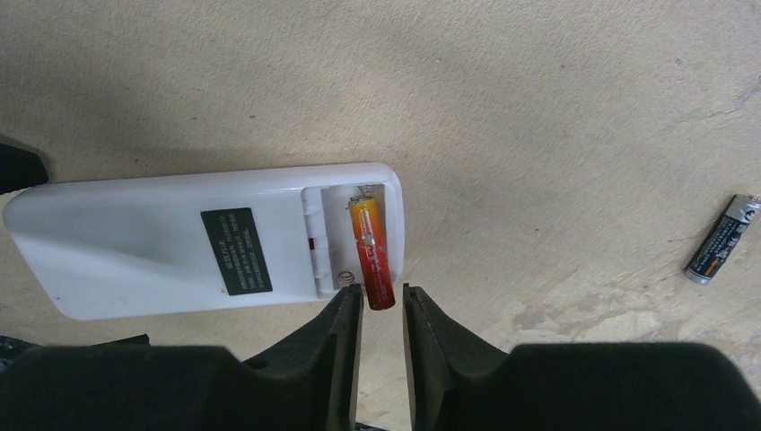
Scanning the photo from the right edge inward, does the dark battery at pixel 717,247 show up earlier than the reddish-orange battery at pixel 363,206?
Yes
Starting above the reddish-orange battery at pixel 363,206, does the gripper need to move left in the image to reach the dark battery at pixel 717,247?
No
